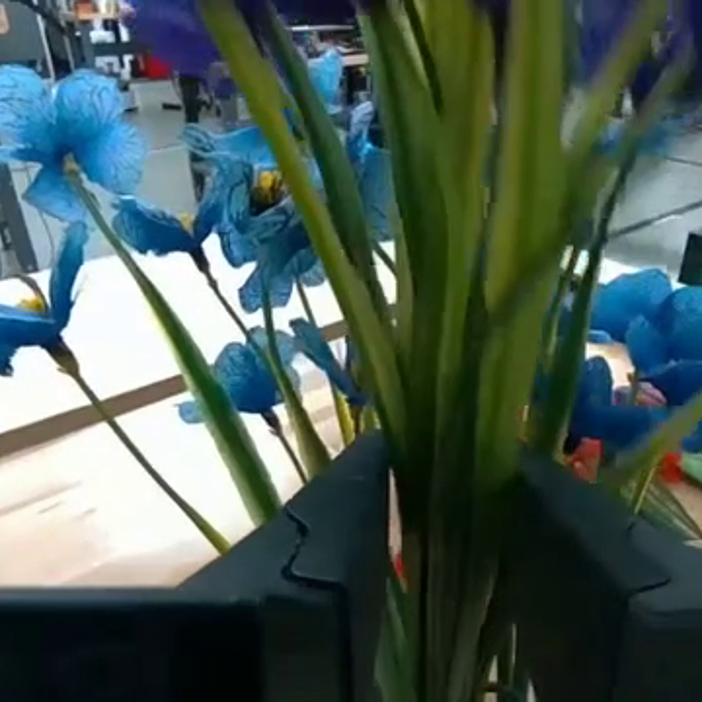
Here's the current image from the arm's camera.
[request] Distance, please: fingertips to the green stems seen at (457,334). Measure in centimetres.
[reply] 2.8 cm
